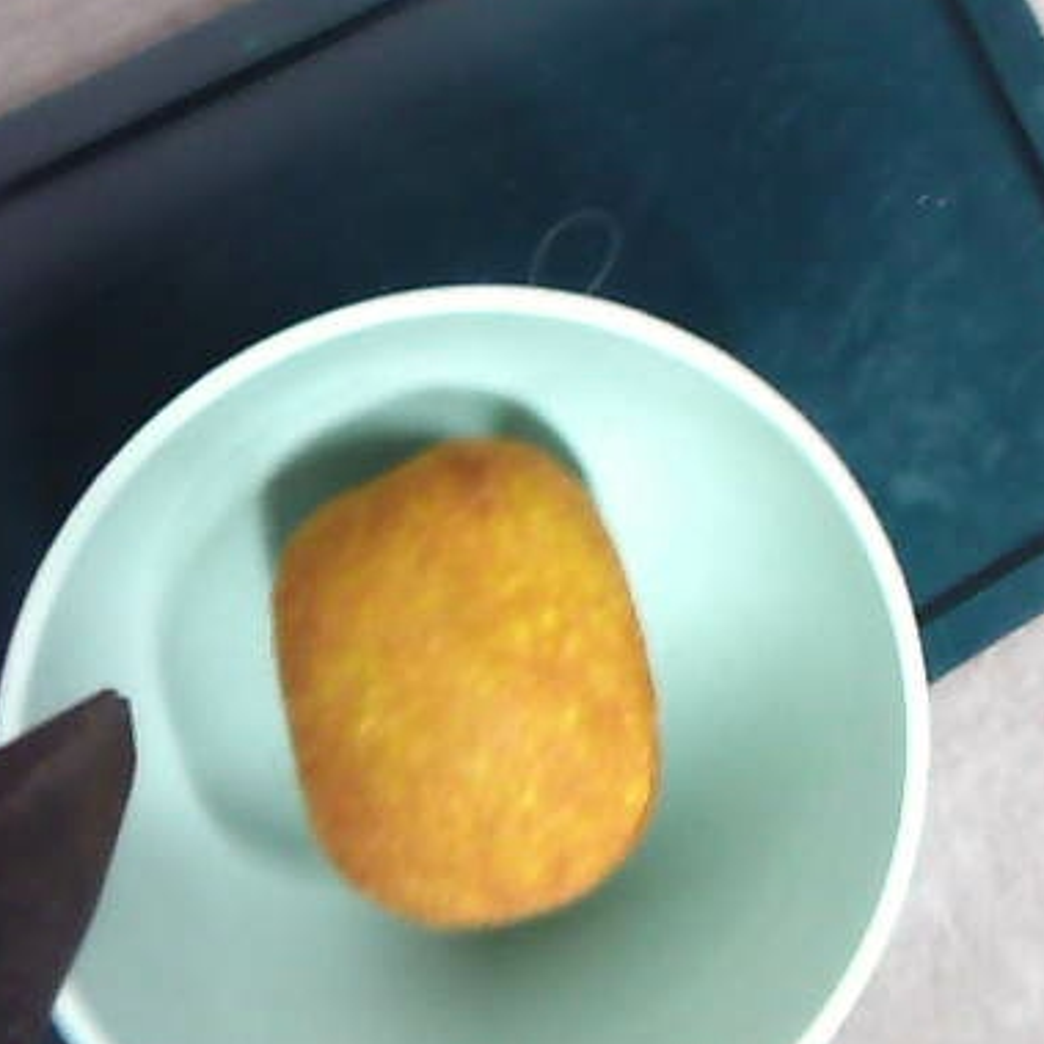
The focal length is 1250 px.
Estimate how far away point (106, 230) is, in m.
0.21
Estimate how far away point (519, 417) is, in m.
0.20
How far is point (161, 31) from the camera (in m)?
0.22
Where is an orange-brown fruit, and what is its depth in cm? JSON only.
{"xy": [461, 656], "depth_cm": 17.6}
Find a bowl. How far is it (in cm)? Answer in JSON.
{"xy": [720, 959], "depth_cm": 18.8}
